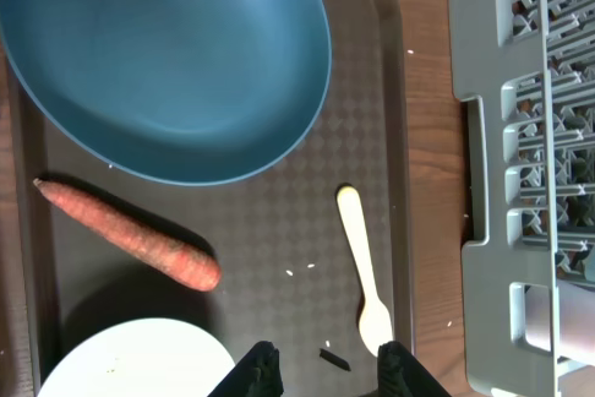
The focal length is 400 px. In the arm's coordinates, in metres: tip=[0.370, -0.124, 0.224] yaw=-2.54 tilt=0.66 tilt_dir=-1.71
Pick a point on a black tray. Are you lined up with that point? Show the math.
Black tray: pixel (266, 221)
Where the gripper would land if it went straight down: (185, 272)
Offset right in the picture ~ 0.067 m
Offset up in the picture ~ 0.037 m
Picture right, in the arm's axes = (cos(yaw), sin(yaw)) = (cos(-2.54), sin(-2.54)) = (-0.824, -0.566)
Picture up, in the arm's axes = (-sin(yaw), cos(yaw)) = (0.566, -0.824)
Move = offset right * picture right + offset up * picture up = 0.067 * (-0.824, -0.566) + 0.037 * (0.566, -0.824) = (-0.034, -0.068) m
New position = tip + move = (0.370, -0.124) + (-0.034, -0.068) = (0.336, -0.192) m
Distance to move = sqrt((-0.034)**2 + (-0.068)**2) = 0.076 m
Lined up (within 0.02 m)? 0.076 >= 0.02, so no
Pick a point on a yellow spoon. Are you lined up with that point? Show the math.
Yellow spoon: pixel (375, 316)
Where the gripper would land if it went straight down: (185, 272)
Offset right in the picture ~ 0.171 m
Offset up in the picture ~ -0.049 m
Picture right, in the arm's axes = (cos(yaw), sin(yaw)) = (cos(-2.54), sin(-2.54)) = (-0.824, -0.566)
Picture up, in the arm's axes = (-sin(yaw), cos(yaw)) = (0.566, -0.824)
Move = offset right * picture right + offset up * picture up = 0.171 * (-0.824, -0.566) + (-0.049) * (0.566, -0.824) = (-0.169, -0.056) m
New position = tip + move = (0.370, -0.124) + (-0.169, -0.056) = (0.201, -0.180) m
Distance to move = sqrt((-0.169)**2 + (-0.056)**2) = 0.178 m
Lined up (within 0.02 m)? 0.178 >= 0.02, so no
